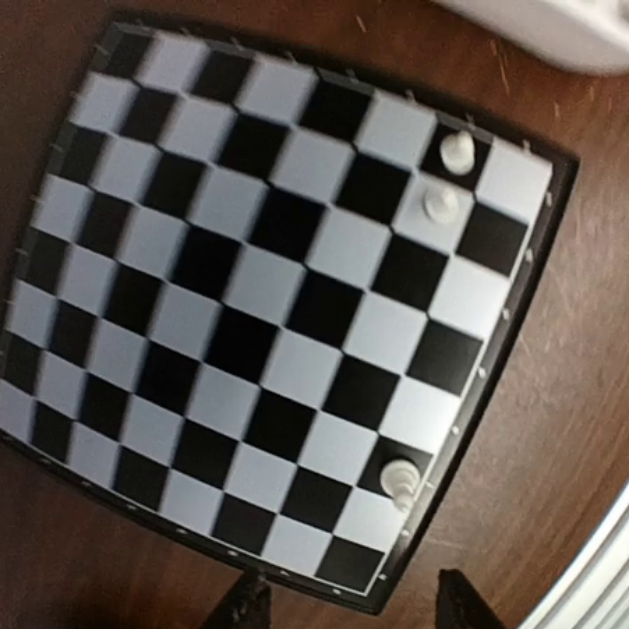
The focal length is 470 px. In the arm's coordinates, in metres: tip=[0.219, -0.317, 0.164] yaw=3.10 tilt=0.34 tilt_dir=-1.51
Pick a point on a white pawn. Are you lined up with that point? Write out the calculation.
White pawn: pixel (458, 147)
Spot straight below the gripper: (363, 430)
Offset right in the picture ≈ 0.045 m
Offset up in the picture ≈ 0.139 m
Picture right, in the arm's axes = (cos(yaw), sin(yaw)) = (cos(3.10), sin(3.10)) = (-0.999, 0.042)
Picture up, in the arm's axes = (-sin(yaw), cos(yaw)) = (-0.042, -0.999)
Move = offset right × picture right + offset up × picture up = 0.045 × (-0.999, 0.042) + 0.139 × (-0.042, -0.999) = (-0.051, -0.137) m
Target = tip + move = (0.219, -0.317) + (-0.051, -0.137) = (0.168, -0.454) m
Distance to move = √((-0.051)² + (-0.137)²) = 0.146 m
Lined up (within 0.02 m)? 0.146 ≥ 0.02, so no
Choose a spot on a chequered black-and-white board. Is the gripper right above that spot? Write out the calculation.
Chequered black-and-white board: pixel (244, 320)
Spot straight below the gripper: (363, 430)
Offset right in the picture ≈ -0.058 m
Offset up in the picture ≈ 0.055 m
Picture right, in the arm's axes = (cos(yaw), sin(yaw)) = (cos(3.10), sin(3.10)) = (-0.999, 0.042)
Picture up, in the arm's axes = (-sin(yaw), cos(yaw)) = (-0.042, -0.999)
Move = offset right × picture right + offset up × picture up = -0.058 × (-0.999, 0.042) + 0.055 × (-0.042, -0.999) = (0.056, -0.057) m
Target = tip + move = (0.219, -0.317) + (0.056, -0.057) = (0.275, -0.374) m
Distance to move = √(0.056² + (-0.057)²) = 0.080 m
Lined up (within 0.02 m)? 0.080 ≥ 0.02, so no
